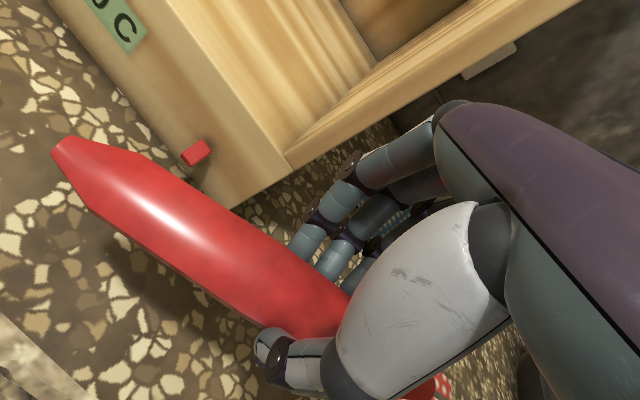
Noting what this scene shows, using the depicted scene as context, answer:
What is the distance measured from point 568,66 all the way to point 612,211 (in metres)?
0.62

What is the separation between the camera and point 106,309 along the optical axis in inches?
9.05

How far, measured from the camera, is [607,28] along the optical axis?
532 mm

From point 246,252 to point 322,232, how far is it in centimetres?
3.8

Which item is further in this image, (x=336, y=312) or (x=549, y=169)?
(x=336, y=312)

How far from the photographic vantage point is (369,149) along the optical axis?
0.59 meters

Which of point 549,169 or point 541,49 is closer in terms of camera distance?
point 549,169

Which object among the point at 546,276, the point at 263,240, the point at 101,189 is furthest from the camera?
the point at 263,240

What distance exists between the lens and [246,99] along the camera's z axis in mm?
266

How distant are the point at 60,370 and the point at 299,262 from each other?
138 millimetres

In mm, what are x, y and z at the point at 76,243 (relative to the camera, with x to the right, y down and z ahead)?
(-143, 26, 231)

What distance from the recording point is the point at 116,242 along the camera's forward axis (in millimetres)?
249

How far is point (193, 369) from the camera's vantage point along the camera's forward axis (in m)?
0.26

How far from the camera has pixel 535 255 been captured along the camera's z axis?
0.07 m

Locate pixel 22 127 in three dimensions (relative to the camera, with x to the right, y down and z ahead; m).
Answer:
(-0.176, -0.043, 0.234)

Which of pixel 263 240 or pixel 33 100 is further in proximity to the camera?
pixel 33 100

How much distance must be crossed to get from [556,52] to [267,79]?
0.48 meters

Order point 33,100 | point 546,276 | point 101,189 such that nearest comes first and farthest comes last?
point 546,276
point 101,189
point 33,100

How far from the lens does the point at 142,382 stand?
0.753ft

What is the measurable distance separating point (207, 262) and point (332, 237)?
66 millimetres

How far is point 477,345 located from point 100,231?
23.3 centimetres

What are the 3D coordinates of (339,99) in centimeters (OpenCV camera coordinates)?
(1.9, -9.6, 37.6)

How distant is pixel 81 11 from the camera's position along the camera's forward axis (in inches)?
10.65
